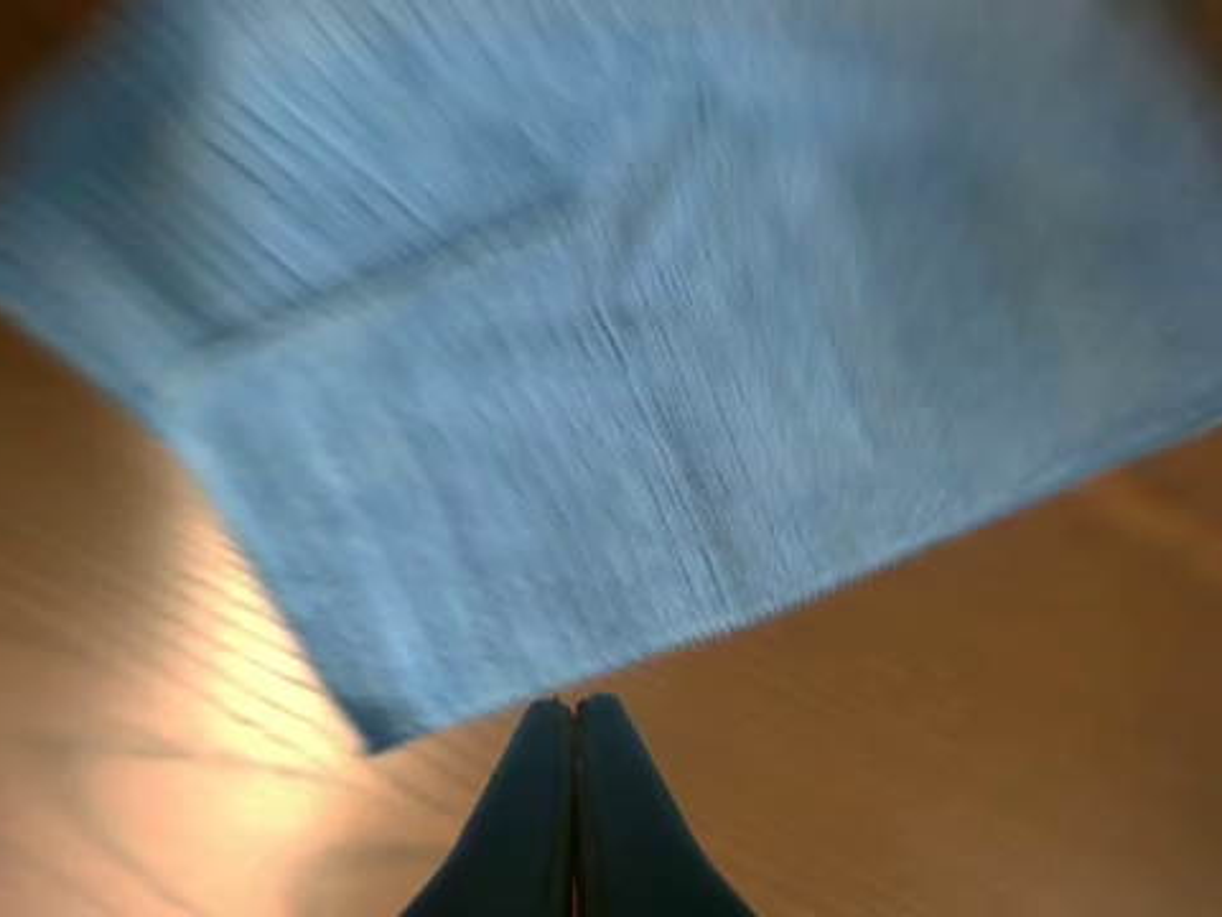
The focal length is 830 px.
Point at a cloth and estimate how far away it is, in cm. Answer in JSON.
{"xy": [612, 306], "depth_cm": 25.8}
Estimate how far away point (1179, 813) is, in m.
0.275
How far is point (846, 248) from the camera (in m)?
0.253
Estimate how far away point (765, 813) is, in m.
0.280
